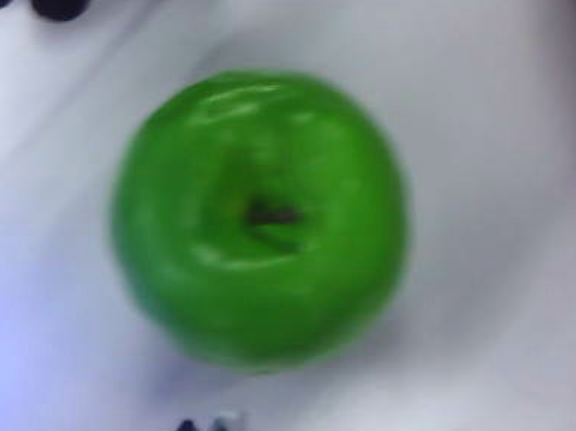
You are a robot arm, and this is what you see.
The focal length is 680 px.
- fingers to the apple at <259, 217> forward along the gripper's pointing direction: 7.2 cm
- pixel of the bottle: not visible
